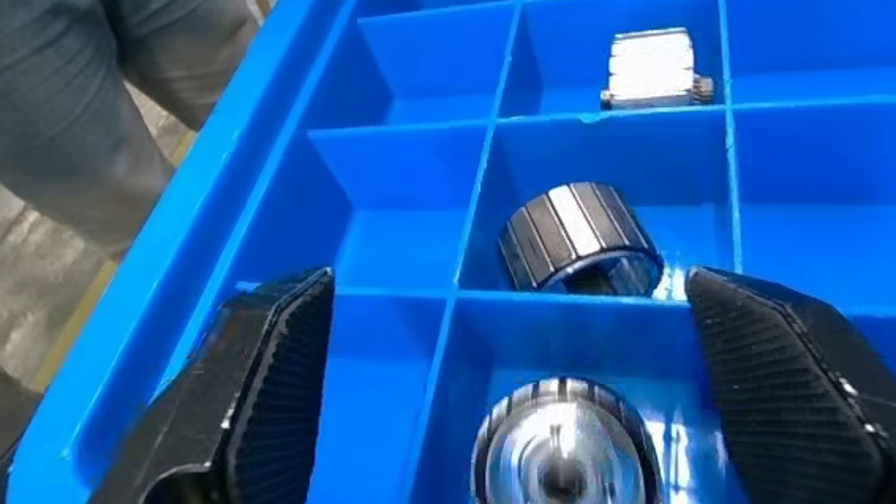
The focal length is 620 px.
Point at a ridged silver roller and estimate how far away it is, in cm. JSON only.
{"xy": [577, 239], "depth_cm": 13.6}
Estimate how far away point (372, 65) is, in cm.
20.2
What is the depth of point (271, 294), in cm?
8.6
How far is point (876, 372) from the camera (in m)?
0.07
